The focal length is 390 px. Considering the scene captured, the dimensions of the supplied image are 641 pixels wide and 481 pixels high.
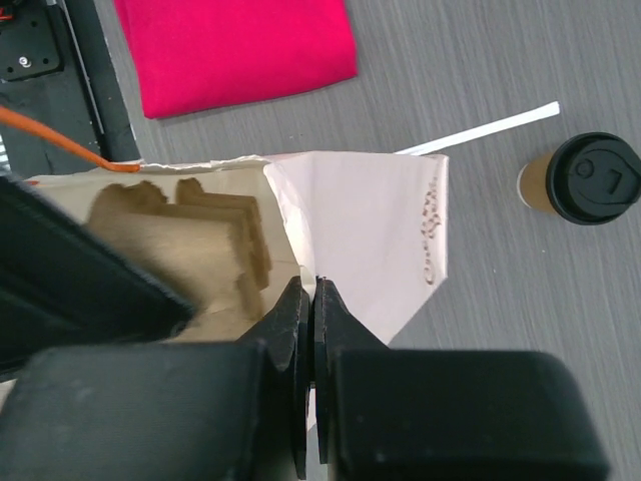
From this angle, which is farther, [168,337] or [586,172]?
[586,172]

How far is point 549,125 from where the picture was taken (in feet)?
1.505

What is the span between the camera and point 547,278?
47.6 centimetres

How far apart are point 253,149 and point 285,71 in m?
0.093

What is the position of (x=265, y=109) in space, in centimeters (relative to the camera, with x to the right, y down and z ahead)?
(-6.5, -15.0, 44.9)

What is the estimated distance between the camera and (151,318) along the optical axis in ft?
0.443

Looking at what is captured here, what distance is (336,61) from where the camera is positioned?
0.423m

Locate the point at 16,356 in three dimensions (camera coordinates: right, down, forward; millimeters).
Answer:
(-86, 33, 109)

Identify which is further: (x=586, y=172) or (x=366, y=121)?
(x=366, y=121)

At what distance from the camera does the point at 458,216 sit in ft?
1.530

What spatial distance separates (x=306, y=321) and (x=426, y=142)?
40.2 centimetres

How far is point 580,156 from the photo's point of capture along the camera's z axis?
0.361 meters

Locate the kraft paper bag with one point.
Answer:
(371, 230)

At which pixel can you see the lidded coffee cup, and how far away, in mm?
(581, 180), 363 mm

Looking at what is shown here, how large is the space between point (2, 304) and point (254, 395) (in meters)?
0.107

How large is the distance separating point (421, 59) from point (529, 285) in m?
0.298

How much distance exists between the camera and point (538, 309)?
47.9cm

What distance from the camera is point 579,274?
477 millimetres

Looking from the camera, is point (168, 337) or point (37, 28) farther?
point (37, 28)
